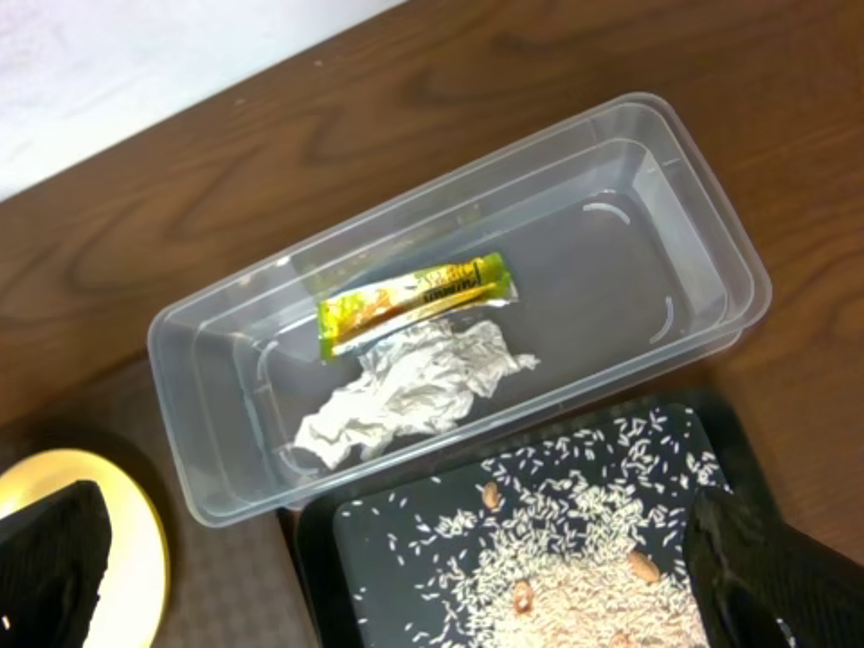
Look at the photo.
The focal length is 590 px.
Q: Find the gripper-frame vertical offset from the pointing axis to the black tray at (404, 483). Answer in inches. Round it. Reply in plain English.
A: Move 8 inches down.
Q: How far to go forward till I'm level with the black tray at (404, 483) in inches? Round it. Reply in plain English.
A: Around 10 inches forward.
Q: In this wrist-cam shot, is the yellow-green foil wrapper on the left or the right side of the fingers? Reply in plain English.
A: I'd say left.
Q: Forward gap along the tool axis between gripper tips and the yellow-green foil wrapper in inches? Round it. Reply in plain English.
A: It's 11 inches.
